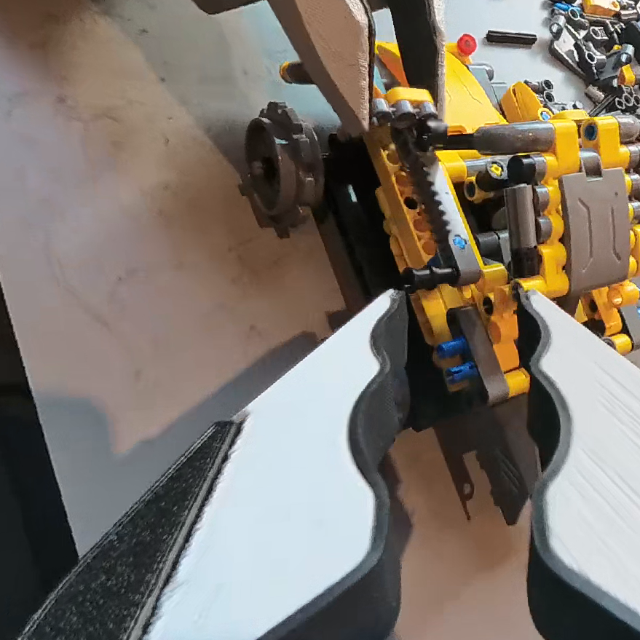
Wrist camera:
Which is nearer to us in this shot, the point at x=195, y=94 or the point at x=328, y=448? Answer in a sentence.
Between the point at x=328, y=448 and the point at x=195, y=94, the nearer to the camera turns out to be the point at x=328, y=448.
What's the depth of the point at x=17, y=474 in this frame? No need to be exact. Answer in a sentence.
The distance between the lens and the point at x=17, y=474 is 27 cm.
Can you tell how far the point at x=212, y=464 is from the camera? No need to be exact. Answer in a sentence.
The estimated depth of the point at x=212, y=464 from the camera is 9 cm.
What's the distance from my viewpoint to the point at x=86, y=345? No need to be exact. Answer in a sentence.
The estimated depth of the point at x=86, y=345 from the camera is 20 cm.
Compute the norm of the vector from the point at x=86, y=345 to the point at x=222, y=333. No need to be exact. Answer in a sentence.
The point at x=86, y=345 and the point at x=222, y=333 are 4 cm apart.
